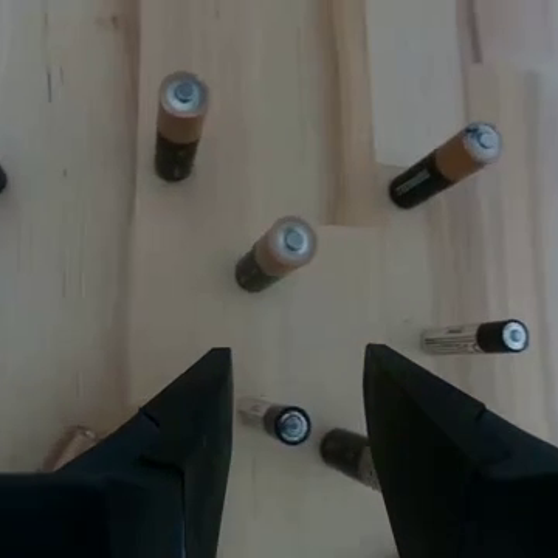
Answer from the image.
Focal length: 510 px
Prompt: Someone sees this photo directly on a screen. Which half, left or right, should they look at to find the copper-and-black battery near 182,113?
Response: Left

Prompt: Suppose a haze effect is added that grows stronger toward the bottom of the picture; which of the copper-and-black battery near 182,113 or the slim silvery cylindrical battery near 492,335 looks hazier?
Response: The slim silvery cylindrical battery

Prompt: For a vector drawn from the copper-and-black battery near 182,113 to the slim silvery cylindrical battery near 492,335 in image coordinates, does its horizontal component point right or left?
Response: Right

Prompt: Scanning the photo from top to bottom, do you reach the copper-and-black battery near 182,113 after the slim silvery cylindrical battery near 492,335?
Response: No

